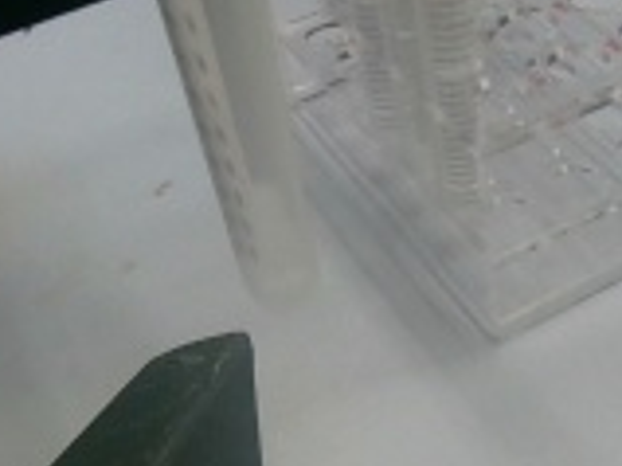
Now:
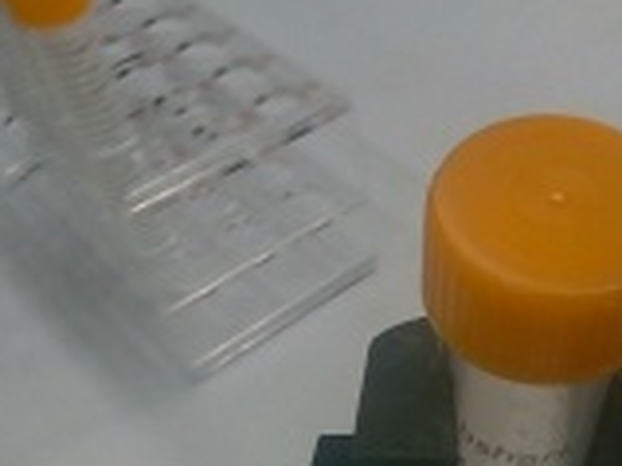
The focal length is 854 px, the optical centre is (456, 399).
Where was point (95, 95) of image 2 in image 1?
[455, 6]
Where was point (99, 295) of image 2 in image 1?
[388, 233]
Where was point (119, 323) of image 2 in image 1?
[408, 266]
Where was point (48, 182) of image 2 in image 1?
[336, 104]
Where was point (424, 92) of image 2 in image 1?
out of view
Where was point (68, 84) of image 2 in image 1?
out of view
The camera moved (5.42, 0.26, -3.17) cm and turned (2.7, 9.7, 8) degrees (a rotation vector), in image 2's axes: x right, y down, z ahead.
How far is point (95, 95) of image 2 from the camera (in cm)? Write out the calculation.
Match in image 1: (455, 6)
Lens distortion: small
Without the rotation = (455, 6) rotated by (-2.7, -9.7, -8) degrees = (259, 61)
Shift in x = 259 - 95 = 164 px
Pixels from centre = 259 - 456 = -197 px
Depth = (focal length · move right - pixels from centre · move ahead) / shift = (854 · 5.42 - (-197) · (-3.17)) / 164 = (4628.68 - 624.49) / 164 = 4004.19 / 164 = 24.4 cm
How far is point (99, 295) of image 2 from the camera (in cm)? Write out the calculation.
Match in image 1: (388, 233)
Lens distortion: small
Without the rotation = (388, 233) rotated by (-2.7, -9.7, -8) degrees = (220, 292)
Shift in x = 220 - 99 = 121 px
Pixels from centre = 220 - 456 = -236 px
Depth = (focal length · move right - pixels from centre · move ahead) / shift = (854 · 5.42 - (-236) · (-3.17)) / 121 = (4628.68 - 748.12) / 121 = 3880.56 / 121 = 32.1 cm
